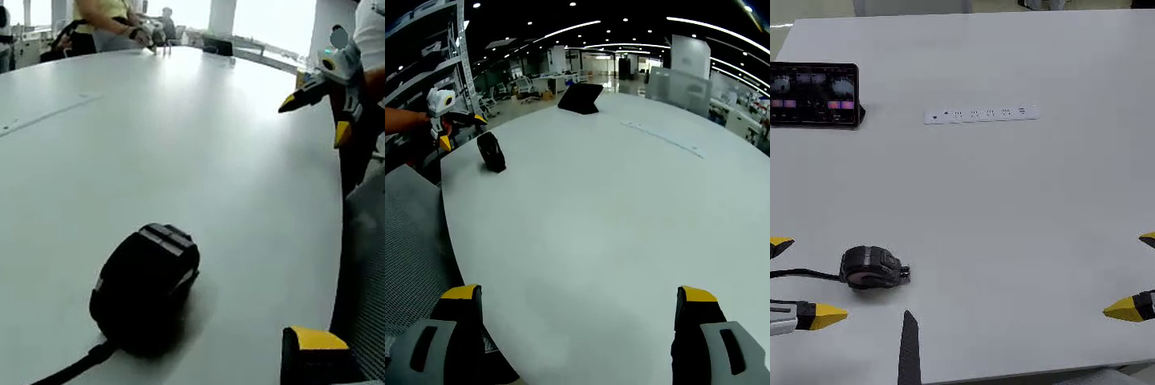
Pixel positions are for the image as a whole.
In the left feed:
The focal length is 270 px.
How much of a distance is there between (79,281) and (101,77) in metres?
0.80

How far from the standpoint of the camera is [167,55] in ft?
4.71

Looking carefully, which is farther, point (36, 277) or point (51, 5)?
point (51, 5)

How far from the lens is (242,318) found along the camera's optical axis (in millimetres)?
229

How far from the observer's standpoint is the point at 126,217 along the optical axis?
0.30 meters

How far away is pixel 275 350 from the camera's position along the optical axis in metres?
0.21

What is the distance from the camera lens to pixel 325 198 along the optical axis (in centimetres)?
42.5

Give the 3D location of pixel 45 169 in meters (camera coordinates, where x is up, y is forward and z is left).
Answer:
(0.037, 0.351, 0.212)

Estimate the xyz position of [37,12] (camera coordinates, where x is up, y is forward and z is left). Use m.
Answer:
(4.484, 4.632, 3.398)

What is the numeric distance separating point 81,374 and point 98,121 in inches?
18.46

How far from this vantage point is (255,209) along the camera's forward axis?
1.185ft

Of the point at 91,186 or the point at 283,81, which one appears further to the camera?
the point at 283,81

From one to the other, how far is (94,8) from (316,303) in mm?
1700

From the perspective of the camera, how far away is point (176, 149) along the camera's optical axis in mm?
456

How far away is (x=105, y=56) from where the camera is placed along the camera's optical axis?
121.7 centimetres

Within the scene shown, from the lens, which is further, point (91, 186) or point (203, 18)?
point (203, 18)

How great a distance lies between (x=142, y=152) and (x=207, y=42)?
77.31 inches
